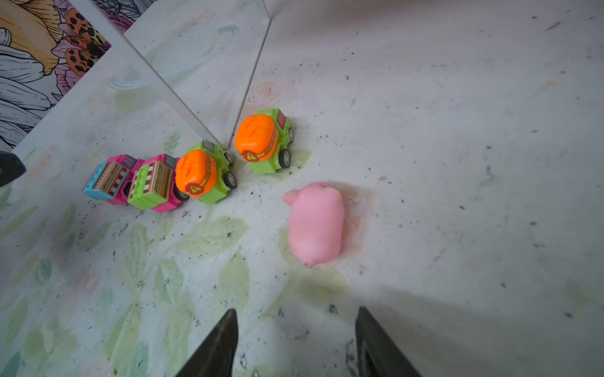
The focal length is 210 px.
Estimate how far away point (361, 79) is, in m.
0.178
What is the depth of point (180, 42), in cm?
36.1
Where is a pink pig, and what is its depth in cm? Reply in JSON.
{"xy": [315, 225], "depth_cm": 10.9}
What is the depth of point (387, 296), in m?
0.107
